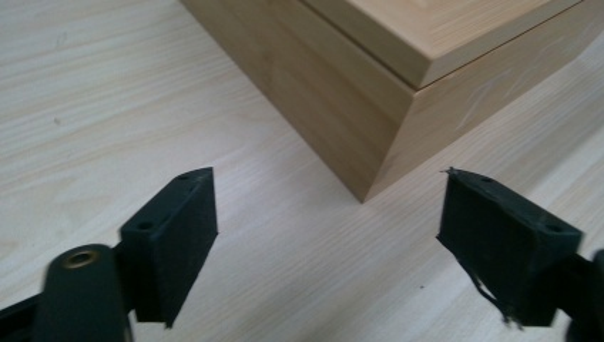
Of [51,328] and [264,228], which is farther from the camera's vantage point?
[264,228]

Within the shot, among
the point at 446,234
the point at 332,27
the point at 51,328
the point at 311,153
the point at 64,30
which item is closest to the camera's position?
the point at 51,328

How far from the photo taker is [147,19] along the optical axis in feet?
0.782

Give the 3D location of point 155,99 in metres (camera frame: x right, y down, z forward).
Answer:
(-0.091, -0.045, 0.192)

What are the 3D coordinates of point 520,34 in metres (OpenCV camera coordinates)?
(0.094, -0.058, 0.131)

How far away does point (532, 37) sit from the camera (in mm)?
142

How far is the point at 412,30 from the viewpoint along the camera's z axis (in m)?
0.102

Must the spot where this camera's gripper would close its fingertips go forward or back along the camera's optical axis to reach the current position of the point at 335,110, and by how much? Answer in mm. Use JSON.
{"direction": "forward", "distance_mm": 30}

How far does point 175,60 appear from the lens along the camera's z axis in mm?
213

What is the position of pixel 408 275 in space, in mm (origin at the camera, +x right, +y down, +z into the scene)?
(49, 48, 142)

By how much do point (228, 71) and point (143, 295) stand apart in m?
0.173

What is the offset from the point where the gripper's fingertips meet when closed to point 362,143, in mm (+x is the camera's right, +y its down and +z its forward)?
(17, -20, 25)

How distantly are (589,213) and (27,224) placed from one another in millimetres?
284

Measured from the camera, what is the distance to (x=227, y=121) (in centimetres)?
18.5

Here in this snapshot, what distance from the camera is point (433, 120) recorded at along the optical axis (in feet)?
0.443

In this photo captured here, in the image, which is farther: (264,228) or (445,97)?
(264,228)

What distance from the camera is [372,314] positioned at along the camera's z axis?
0.131 meters

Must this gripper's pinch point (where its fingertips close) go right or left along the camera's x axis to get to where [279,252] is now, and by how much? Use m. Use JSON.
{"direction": "left", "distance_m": 0.020}

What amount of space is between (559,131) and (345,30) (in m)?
0.173

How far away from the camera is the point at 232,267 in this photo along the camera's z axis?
138 millimetres

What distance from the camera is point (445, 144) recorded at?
0.589 ft

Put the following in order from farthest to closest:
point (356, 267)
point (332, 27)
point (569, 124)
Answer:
1. point (569, 124)
2. point (356, 267)
3. point (332, 27)

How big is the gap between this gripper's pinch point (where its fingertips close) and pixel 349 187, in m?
0.052

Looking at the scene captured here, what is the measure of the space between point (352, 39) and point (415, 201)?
91 mm

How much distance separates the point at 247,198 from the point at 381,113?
3.08 inches

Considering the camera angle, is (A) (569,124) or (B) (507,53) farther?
(A) (569,124)

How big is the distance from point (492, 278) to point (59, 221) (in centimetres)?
17.6
